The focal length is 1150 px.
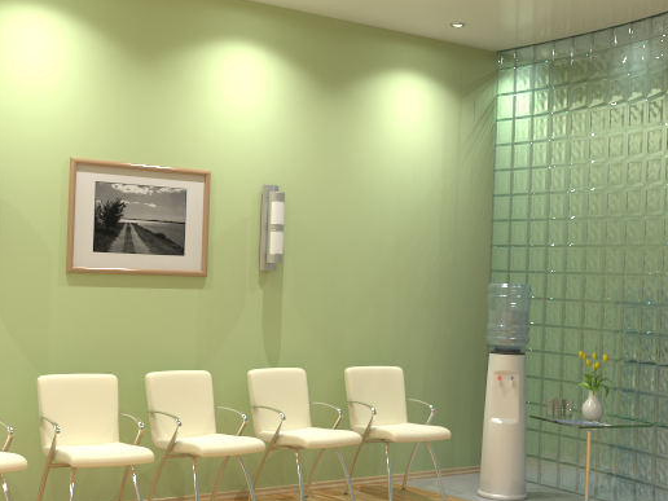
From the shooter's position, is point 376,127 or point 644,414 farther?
point 376,127

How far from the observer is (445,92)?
8.88 meters

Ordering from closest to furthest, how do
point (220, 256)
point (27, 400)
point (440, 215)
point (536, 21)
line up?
point (27, 400) → point (220, 256) → point (536, 21) → point (440, 215)

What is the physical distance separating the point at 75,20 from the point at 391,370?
328 cm

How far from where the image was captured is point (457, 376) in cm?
897

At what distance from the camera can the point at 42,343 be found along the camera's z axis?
6.82 meters

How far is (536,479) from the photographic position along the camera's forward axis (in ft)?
28.5

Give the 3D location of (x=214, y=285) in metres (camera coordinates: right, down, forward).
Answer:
(-0.79, 0.23, 7.58)

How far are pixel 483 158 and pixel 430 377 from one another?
1.79 m

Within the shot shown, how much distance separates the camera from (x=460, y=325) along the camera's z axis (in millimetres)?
8989

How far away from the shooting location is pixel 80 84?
6972 millimetres

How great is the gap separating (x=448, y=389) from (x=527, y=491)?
3.33 feet

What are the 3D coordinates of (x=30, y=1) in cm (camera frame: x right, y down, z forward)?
(-180, -147, 677)

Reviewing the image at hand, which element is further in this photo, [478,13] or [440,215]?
[440,215]

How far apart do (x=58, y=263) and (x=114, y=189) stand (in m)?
0.59

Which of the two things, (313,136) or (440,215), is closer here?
(313,136)

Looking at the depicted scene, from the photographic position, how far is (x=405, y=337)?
28.3ft

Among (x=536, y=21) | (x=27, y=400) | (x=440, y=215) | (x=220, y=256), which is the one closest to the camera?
(x=27, y=400)

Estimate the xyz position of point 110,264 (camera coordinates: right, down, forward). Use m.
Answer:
(-1.39, 0.09, 7.10)

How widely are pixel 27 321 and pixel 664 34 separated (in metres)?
4.54

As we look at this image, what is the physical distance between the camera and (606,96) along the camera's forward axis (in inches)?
325

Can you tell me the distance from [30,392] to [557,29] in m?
4.47

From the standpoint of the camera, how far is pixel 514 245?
8977 millimetres
